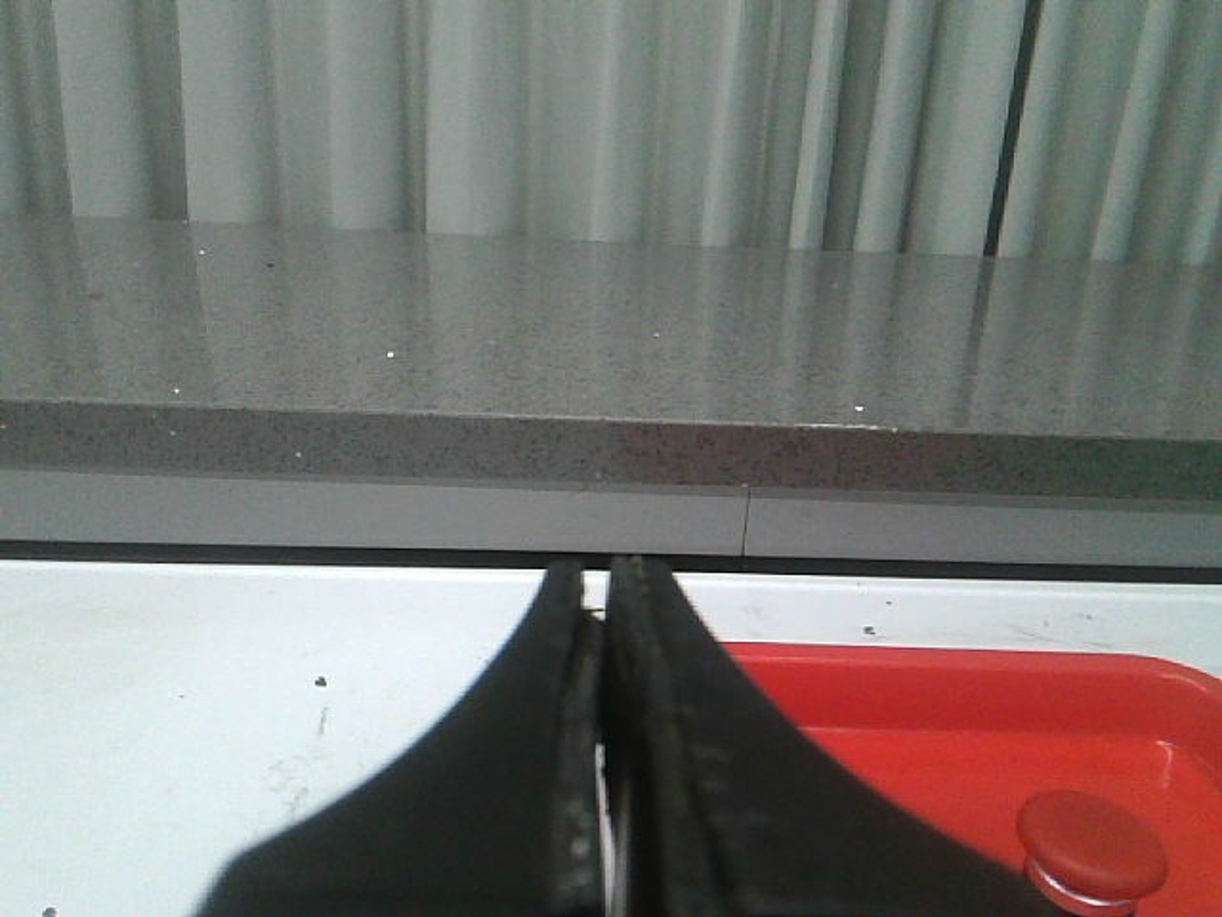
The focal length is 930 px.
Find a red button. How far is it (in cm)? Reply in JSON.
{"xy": [1093, 849], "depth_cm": 25.5}
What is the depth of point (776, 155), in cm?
100.9
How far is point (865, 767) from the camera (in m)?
0.396
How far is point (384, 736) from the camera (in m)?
0.403
